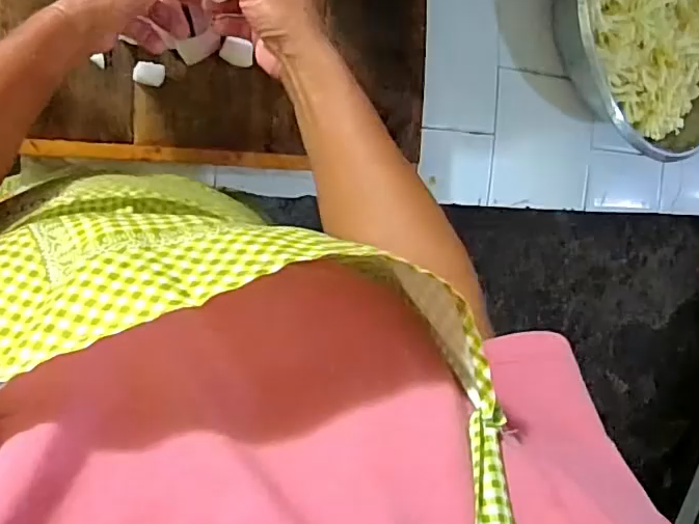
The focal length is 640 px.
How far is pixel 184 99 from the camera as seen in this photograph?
0.525 meters

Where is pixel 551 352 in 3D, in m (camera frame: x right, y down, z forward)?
(0.107, 0.048, 0.321)

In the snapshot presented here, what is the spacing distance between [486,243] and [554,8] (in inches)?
36.92

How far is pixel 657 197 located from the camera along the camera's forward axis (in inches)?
32.75

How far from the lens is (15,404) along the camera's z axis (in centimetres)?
17.1

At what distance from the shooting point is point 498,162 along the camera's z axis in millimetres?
701

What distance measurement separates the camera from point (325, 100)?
0.427m

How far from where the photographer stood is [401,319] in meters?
0.258

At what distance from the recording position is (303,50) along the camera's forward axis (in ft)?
1.404

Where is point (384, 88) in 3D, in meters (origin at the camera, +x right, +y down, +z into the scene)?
(0.037, -0.160, 0.589)

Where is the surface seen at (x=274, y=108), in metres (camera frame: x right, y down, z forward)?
(-0.065, -0.137, 0.559)

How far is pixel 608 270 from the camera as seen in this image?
1.753 m

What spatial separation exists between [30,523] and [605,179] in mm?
774

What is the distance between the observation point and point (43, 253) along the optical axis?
0.674 feet
